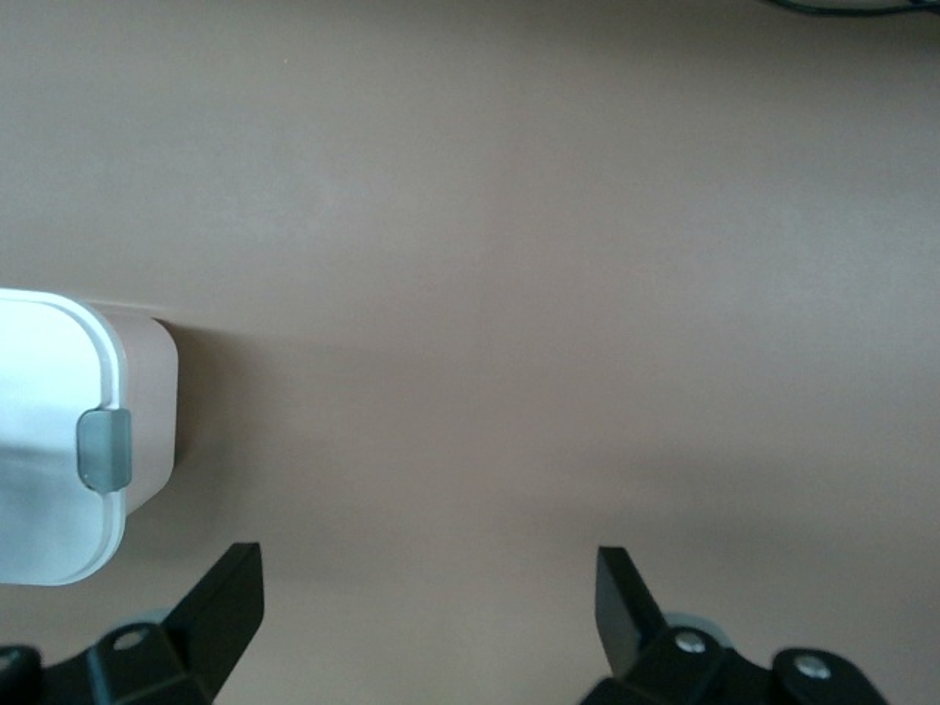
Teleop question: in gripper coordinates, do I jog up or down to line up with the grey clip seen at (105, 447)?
down

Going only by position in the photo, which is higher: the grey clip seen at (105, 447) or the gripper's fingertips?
the grey clip seen at (105, 447)

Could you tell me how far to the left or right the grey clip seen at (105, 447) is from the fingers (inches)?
10.8 in left

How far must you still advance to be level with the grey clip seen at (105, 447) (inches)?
10.8 in

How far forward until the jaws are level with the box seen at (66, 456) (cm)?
28.0 cm

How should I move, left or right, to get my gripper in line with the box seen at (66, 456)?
left

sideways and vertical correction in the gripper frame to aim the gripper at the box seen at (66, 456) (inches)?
12.1 in left, 2.1 in down

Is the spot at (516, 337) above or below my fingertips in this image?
above

